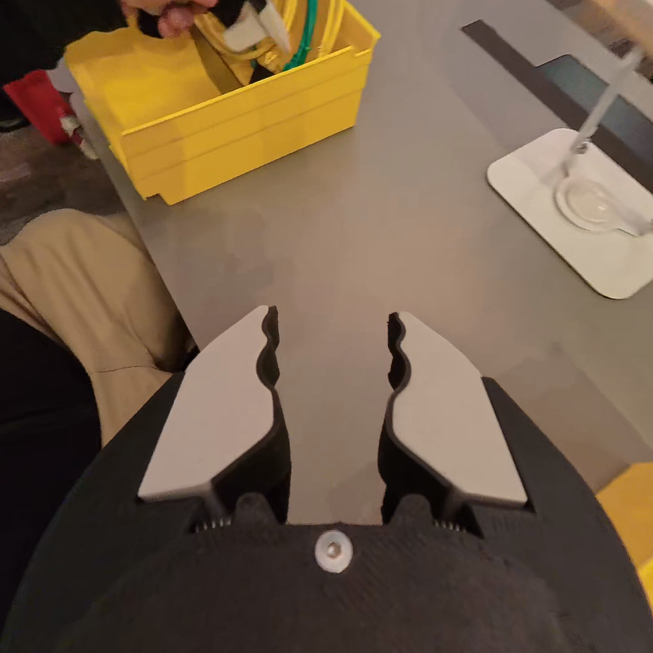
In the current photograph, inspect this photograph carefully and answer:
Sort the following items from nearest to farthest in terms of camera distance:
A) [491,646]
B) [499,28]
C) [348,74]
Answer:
[491,646] < [348,74] < [499,28]

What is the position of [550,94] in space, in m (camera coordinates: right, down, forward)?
(0.331, -0.342, 0.468)

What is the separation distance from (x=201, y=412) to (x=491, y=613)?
6.7 centimetres

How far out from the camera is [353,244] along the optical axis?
367mm

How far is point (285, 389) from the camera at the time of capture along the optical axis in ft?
1.008

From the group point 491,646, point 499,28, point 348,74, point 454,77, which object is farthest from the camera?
point 499,28

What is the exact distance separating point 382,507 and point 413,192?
0.357m

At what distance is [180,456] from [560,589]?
0.236ft

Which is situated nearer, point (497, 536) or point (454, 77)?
point (497, 536)

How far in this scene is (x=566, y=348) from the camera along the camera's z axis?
0.330 m

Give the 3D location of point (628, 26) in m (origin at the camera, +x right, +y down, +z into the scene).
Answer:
(0.252, -0.250, 0.266)

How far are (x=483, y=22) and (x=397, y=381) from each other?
702 millimetres

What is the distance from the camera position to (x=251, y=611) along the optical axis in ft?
0.137

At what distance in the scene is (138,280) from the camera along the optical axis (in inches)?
14.53

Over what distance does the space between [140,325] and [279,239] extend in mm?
188

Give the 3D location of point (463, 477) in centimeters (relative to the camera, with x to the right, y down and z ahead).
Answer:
(2.8, 3.1, 6.3)

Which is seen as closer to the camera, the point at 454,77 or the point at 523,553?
the point at 523,553

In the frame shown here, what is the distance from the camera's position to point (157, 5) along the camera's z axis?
1.027ft

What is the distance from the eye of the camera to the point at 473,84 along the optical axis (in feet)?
1.541

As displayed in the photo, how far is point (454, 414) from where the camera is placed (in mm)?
77

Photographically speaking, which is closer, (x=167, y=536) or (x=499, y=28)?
(x=167, y=536)

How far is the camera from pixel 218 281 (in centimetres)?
34.6

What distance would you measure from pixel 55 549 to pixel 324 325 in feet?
0.938
